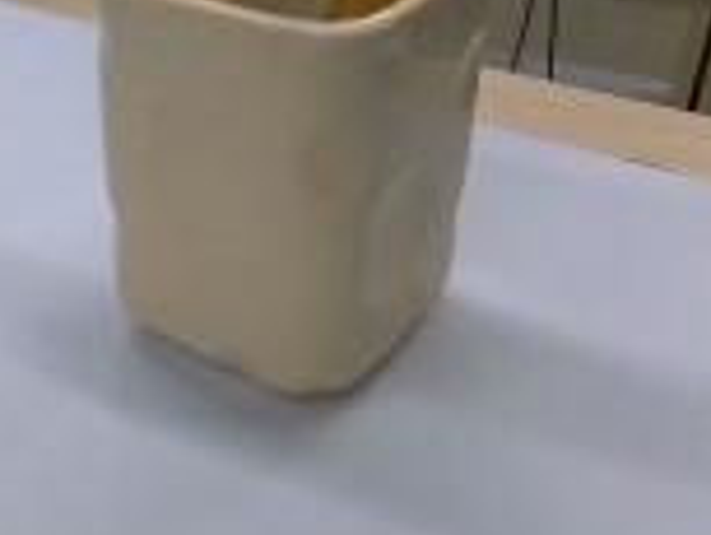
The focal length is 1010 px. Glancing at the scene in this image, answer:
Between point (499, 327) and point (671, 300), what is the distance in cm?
5.7

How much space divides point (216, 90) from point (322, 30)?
3.1 cm

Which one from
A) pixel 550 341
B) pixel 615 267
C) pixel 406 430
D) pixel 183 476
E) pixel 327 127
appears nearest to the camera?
pixel 327 127

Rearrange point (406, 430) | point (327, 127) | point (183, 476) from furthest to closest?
point (406, 430), point (183, 476), point (327, 127)

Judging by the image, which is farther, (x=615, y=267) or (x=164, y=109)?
(x=615, y=267)

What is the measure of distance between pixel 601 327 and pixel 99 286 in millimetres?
154

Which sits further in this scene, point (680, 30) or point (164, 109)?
point (680, 30)

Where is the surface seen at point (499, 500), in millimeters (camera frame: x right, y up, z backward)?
(34, -57, -256)

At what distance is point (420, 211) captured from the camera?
0.874ft

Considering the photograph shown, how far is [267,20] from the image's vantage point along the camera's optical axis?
216mm

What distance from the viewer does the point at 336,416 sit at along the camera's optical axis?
275mm

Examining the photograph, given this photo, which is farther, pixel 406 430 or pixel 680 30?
pixel 680 30

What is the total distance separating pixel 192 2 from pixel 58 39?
0.918 ft

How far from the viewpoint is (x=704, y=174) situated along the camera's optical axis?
0.440 meters

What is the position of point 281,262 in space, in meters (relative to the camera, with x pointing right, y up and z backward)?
(-0.019, 0.001, -0.247)

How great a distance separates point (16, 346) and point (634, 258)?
200 mm

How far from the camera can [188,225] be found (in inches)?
10.07

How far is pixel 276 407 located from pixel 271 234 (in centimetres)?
5.6

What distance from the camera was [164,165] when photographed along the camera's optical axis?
0.820 feet

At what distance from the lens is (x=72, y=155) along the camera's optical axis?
38.2 centimetres

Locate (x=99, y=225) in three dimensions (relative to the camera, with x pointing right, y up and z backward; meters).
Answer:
(-0.090, 0.015, -0.344)

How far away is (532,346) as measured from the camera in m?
0.306

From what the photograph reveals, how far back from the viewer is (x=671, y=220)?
0.370 metres
